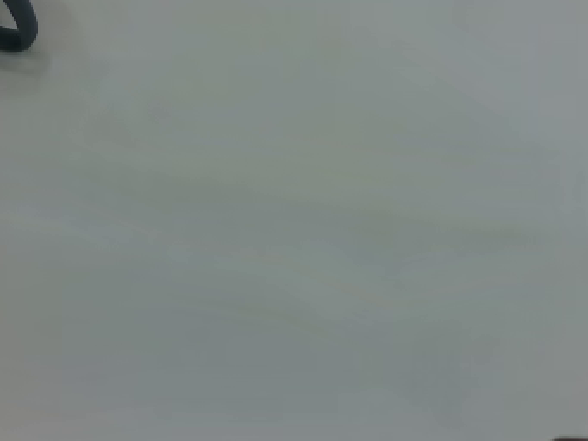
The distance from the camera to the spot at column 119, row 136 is 0.564m.
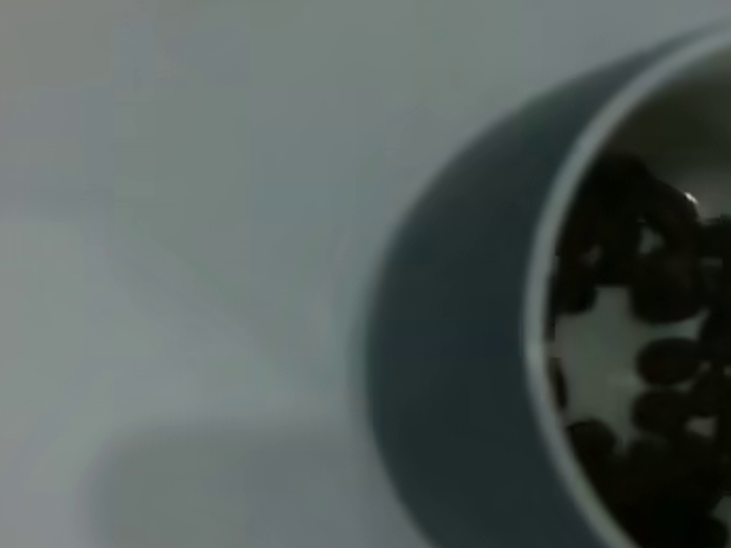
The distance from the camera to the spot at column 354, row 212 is 0.221m.
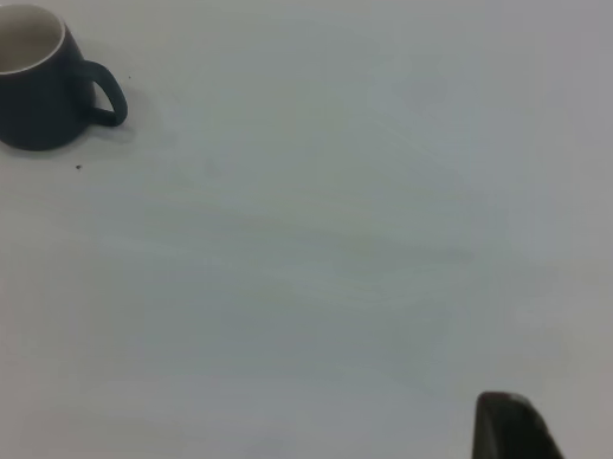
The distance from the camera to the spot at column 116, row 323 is 0.500m.
